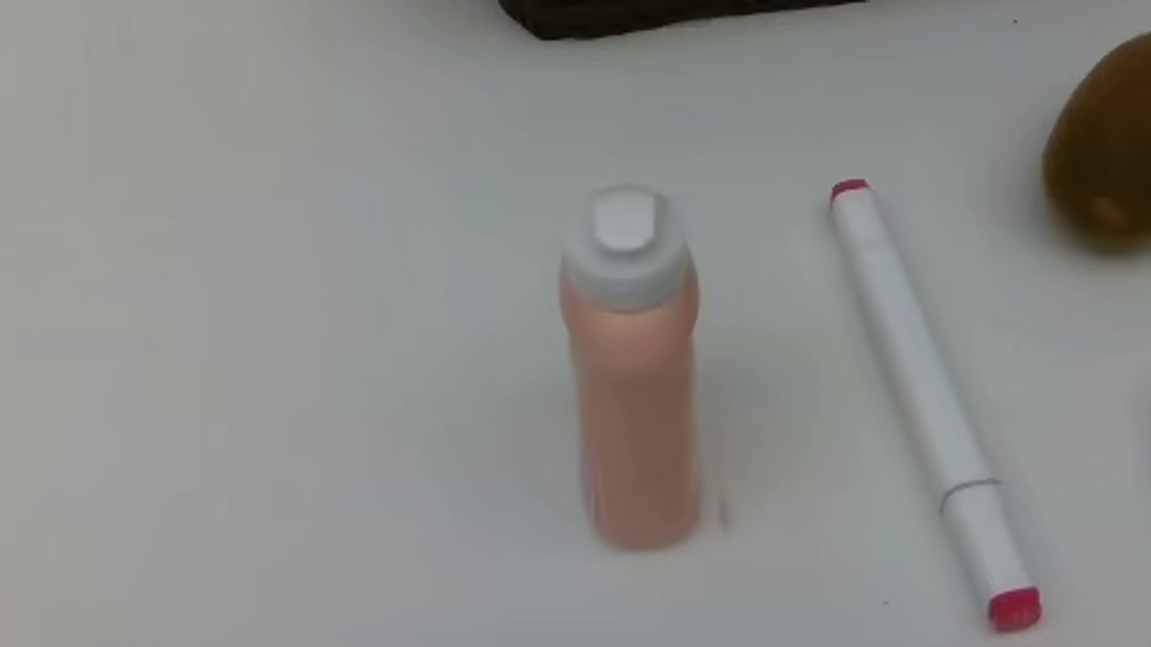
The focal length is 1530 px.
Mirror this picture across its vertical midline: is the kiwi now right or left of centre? Left.
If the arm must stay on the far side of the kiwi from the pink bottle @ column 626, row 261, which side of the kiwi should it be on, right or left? Right.
